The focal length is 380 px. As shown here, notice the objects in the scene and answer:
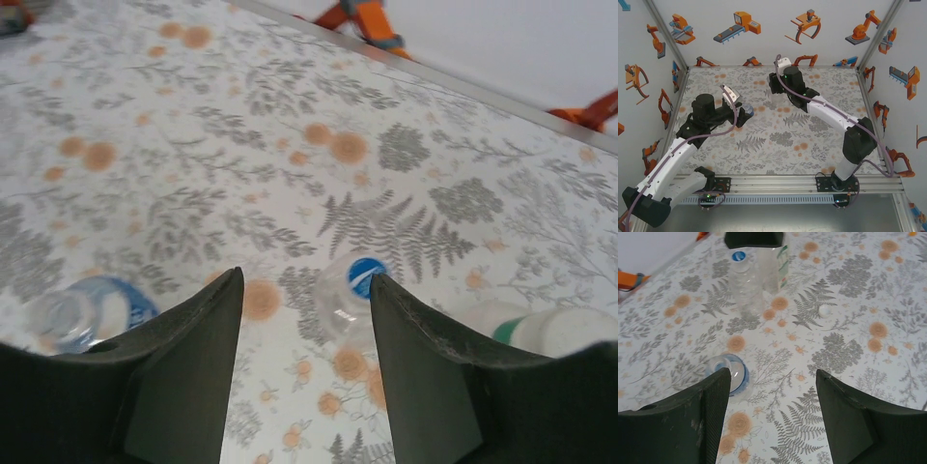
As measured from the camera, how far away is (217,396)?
108mm

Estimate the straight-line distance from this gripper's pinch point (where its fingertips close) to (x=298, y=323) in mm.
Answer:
229

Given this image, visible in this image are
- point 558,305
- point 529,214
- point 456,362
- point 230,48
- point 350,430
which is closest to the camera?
point 456,362

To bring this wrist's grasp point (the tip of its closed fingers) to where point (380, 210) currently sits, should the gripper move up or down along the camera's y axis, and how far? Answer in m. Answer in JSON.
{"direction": "up", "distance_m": 0.041}

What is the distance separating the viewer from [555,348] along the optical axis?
0.16 m

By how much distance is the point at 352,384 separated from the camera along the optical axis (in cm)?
34.5

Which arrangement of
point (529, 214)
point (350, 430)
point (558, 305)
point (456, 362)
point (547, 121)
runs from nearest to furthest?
point (456, 362) → point (350, 430) → point (558, 305) → point (529, 214) → point (547, 121)

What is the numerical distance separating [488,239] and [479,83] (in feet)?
0.68

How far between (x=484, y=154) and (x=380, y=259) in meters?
0.17

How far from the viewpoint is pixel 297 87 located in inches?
18.22

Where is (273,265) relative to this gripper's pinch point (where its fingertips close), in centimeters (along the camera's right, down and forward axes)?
(-3.7, 1.6, 23.9)

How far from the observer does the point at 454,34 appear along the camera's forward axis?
1.428 feet

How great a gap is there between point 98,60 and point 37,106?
96 mm

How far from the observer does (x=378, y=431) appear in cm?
33.0

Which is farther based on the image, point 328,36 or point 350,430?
point 328,36

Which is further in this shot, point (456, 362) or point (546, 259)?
point (546, 259)

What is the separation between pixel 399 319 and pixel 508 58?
440mm

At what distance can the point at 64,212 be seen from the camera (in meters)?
0.42

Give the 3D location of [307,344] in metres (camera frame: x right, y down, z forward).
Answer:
(-0.003, 0.108, 0.359)

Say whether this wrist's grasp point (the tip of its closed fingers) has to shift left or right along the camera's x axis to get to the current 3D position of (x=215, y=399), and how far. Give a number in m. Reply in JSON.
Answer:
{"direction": "left", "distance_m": 0.025}

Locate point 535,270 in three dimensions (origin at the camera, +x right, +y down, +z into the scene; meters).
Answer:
(0.220, 0.039, 0.370)

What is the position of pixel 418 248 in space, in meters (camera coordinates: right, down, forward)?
(0.109, 0.018, 0.385)

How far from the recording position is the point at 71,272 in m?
0.40

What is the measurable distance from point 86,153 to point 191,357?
45.3 centimetres

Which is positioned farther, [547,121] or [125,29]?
[125,29]

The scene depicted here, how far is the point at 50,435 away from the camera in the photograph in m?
0.04

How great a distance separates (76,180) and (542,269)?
0.51m
